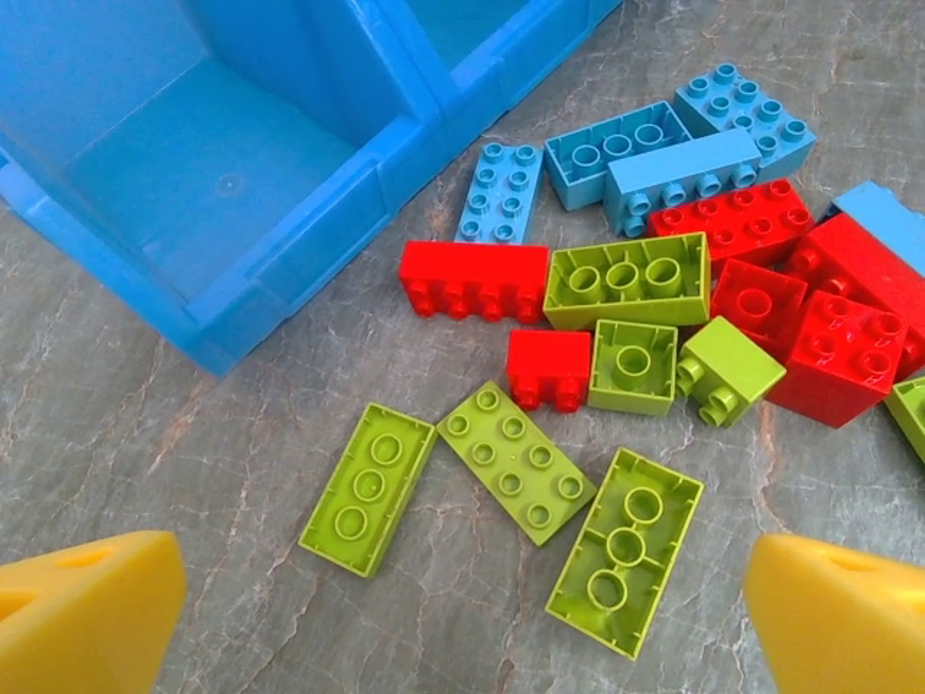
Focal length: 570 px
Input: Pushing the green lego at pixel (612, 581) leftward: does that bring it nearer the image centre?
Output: yes
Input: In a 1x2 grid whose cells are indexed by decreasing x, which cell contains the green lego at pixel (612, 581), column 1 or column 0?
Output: column 0
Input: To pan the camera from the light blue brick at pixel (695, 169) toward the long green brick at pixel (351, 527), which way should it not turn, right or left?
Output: right
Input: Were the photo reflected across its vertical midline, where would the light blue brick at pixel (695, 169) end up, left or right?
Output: left
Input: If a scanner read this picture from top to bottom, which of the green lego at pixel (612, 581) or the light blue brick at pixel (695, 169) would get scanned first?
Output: the light blue brick
